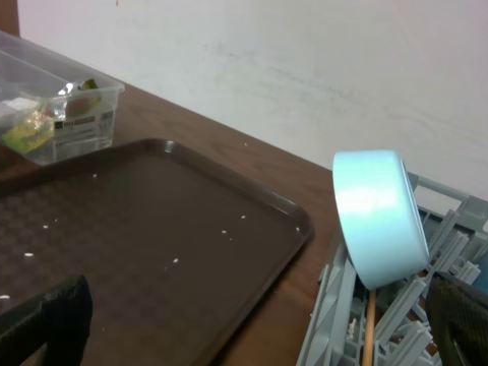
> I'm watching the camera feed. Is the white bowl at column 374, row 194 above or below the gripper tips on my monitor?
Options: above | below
above
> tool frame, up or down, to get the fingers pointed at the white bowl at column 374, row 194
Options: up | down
down
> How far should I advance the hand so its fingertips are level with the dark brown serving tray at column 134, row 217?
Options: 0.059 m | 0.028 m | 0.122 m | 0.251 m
0.251 m
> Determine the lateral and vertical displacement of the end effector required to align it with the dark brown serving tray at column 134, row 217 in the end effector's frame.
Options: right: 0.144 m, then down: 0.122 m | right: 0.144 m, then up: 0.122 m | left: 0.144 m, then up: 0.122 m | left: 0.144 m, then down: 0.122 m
left: 0.144 m, then down: 0.122 m
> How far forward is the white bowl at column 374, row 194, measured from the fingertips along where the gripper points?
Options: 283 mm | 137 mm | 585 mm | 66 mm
137 mm
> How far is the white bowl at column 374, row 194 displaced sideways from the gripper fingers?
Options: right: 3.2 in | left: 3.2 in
right: 3.2 in
